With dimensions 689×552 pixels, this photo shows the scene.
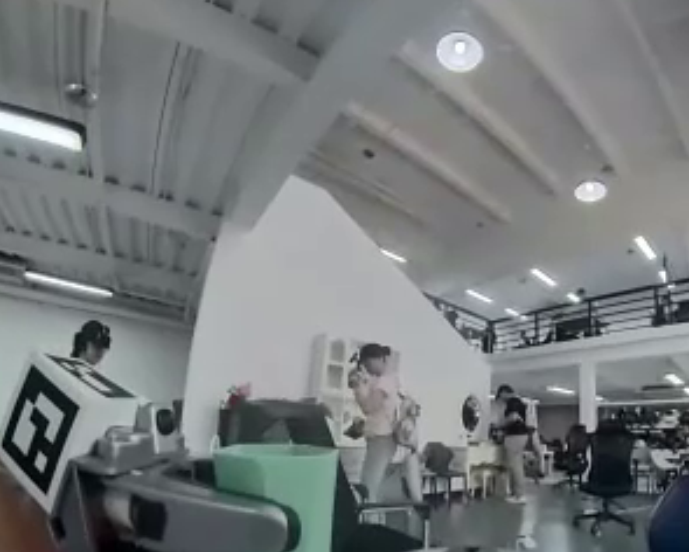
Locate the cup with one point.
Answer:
(311, 518)

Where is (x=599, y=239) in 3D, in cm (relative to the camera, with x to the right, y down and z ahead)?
(555.9, -114.1, 675.1)

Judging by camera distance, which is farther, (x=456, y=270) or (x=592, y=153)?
(x=456, y=270)

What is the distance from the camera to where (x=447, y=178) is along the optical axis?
6.89 meters

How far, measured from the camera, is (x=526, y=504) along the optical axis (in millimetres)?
3393

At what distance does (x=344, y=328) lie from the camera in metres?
4.08

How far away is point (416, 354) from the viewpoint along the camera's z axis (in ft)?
14.77

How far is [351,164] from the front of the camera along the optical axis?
24.203 feet

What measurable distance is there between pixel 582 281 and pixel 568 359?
3606 millimetres

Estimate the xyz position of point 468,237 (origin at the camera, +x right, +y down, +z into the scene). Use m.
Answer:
(2.983, -1.052, 8.604)

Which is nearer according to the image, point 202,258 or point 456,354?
point 202,258

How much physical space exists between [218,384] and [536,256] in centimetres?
758.1

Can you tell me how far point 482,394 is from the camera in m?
5.03

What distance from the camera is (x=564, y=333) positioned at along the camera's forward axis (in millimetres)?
5993

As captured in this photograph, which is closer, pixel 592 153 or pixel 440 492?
pixel 440 492

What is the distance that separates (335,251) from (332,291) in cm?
47.5

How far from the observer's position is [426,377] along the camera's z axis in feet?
14.57

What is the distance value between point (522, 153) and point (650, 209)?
295.9cm
